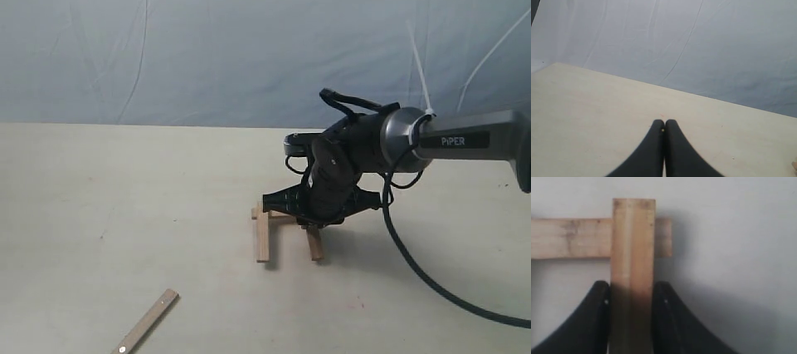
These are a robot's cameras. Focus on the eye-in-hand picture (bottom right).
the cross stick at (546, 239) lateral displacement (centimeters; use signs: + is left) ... +3
